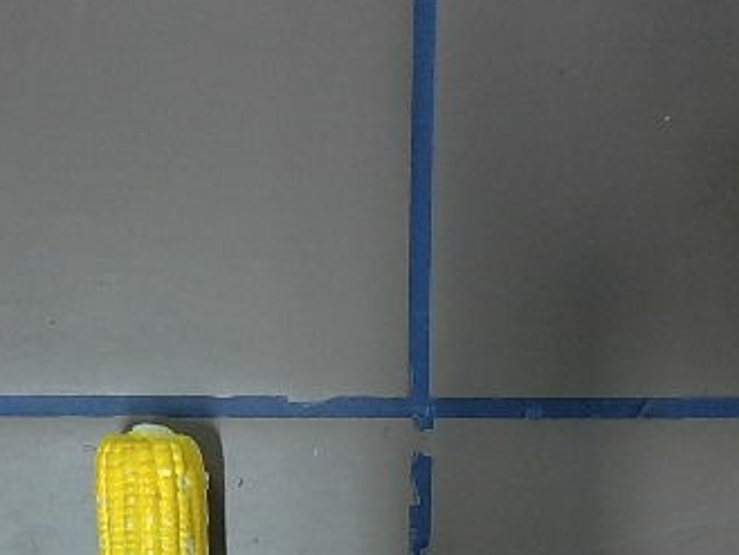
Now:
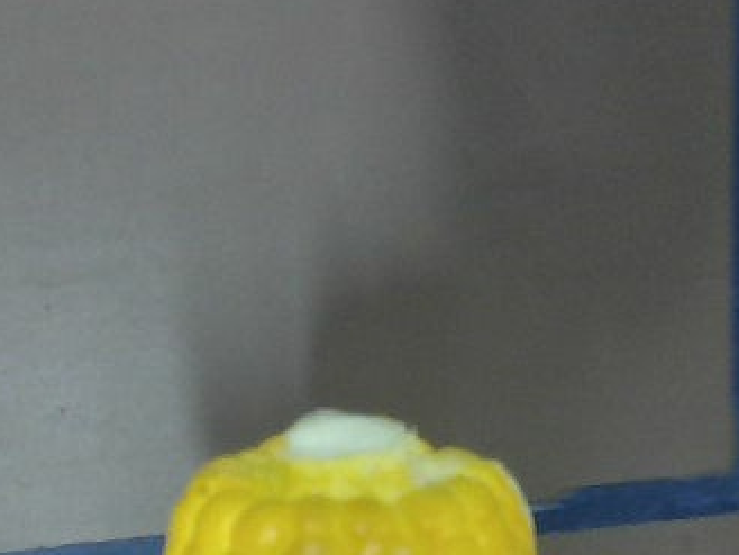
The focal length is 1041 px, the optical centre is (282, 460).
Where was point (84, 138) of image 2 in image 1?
[128, 209]
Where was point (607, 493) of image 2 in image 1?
[349, 400]
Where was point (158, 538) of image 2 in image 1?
[137, 396]
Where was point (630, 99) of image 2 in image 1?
[368, 221]
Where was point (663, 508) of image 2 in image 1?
[375, 411]
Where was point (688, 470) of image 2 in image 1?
[387, 394]
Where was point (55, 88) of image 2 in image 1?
[119, 187]
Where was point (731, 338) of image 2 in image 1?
[409, 333]
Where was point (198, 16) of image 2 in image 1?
[184, 165]
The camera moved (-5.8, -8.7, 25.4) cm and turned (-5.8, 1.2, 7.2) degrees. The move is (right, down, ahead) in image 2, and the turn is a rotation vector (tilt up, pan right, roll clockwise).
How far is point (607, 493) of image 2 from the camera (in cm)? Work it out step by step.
Match in image 1: (349, 400)
Lens distortion: small
Without the rotation = (349, 400) rotated by (5.8, -1.2, -7.2) degrees = (313, 287)
Shift in x = 313 - 607 = -294 px
Pixels from centre = 313 - 282 = 31 px
Depth = (focal length · move right - pixels from centre · move ahead) / shift = (1041 · (-5.8) - 31 · 25.4) / (-294) = (-6037.8 - 787.4) / (-294) = -6825.2 / (-294) = 23.2 cm
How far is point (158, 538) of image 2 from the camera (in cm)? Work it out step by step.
Match in image 1: (137, 396)
Lens distortion: small
Without the rotation = (137, 396) rotated by (5.8, -1.2, -7.2) degrees = (99, 310)
Shift in y = 310 - 538 = -228 px
Pixels from centre = 310 - 460 = -150 px
Depth = (focal length · move down - pixels from centre · move ahead) / shift = (1041 · (-8.7) - (-150) · 25.4) / (-228) = (-9056.7 - (-3810)) / (-228) = -5246.7 / (-228) = 23.0 cm
